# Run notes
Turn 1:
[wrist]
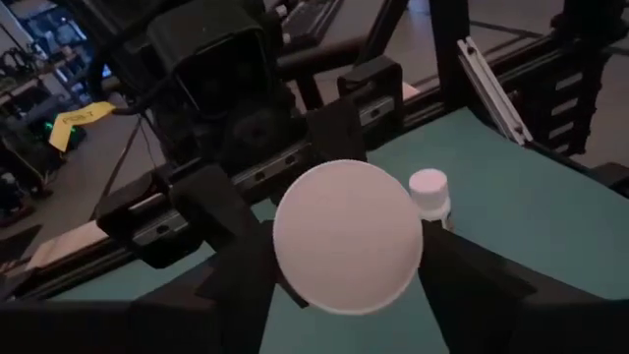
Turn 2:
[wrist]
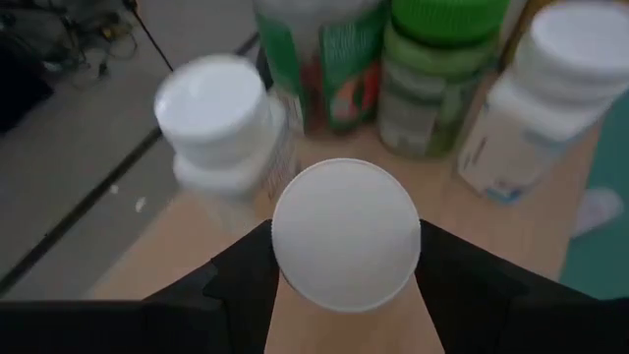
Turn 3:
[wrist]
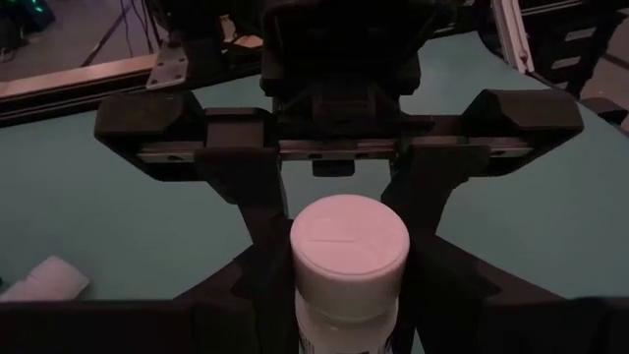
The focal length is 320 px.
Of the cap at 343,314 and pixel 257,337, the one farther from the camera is the cap at 343,314.
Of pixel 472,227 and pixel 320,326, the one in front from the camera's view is pixel 320,326.
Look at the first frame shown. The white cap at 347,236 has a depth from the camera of 9.3 centimeters.
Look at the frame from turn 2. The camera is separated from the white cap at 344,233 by 9.3 centimeters.
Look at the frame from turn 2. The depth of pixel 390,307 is 14.7 centimeters.
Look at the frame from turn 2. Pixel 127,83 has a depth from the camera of 175.5 centimeters.
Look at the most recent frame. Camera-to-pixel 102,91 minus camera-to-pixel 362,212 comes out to 33.7 centimeters.
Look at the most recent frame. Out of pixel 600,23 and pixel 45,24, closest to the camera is pixel 600,23.
